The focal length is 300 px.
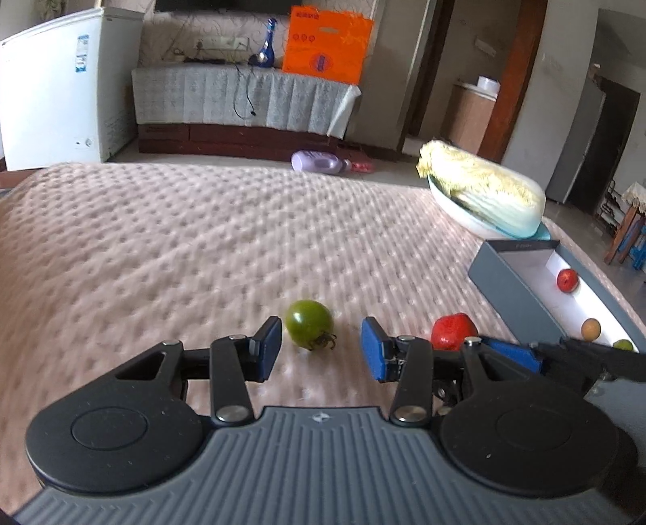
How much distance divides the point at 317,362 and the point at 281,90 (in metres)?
1.52

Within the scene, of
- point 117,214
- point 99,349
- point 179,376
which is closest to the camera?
point 179,376

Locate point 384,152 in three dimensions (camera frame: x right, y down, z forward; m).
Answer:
(0.456, -0.737, 2.088)

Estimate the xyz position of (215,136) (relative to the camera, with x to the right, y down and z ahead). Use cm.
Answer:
(-58.2, -64.0, 148.4)

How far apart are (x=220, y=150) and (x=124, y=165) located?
1322 mm

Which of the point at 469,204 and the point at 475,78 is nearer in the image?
the point at 469,204

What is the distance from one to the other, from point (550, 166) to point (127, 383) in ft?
11.22

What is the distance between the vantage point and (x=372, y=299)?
0.748ft

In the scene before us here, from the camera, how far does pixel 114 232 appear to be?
223mm

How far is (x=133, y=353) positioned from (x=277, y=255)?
13.8 cm

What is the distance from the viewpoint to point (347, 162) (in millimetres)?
1688

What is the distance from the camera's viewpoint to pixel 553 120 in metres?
2.01

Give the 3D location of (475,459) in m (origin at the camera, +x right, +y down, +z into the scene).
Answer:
(0.030, 0.040, 0.043)

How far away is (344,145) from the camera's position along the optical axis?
1865 mm

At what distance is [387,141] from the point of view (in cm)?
204.2

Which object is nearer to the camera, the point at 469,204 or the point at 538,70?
the point at 469,204

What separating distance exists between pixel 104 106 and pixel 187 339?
1625 millimetres

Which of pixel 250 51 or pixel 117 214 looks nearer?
pixel 117 214

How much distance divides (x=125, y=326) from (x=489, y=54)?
4.06m

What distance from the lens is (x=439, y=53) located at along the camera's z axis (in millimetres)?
2640

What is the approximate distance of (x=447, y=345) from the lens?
0.18 meters

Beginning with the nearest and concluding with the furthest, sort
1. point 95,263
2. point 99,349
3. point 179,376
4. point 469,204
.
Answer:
point 179,376
point 99,349
point 95,263
point 469,204

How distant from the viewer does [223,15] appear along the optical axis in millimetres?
1369
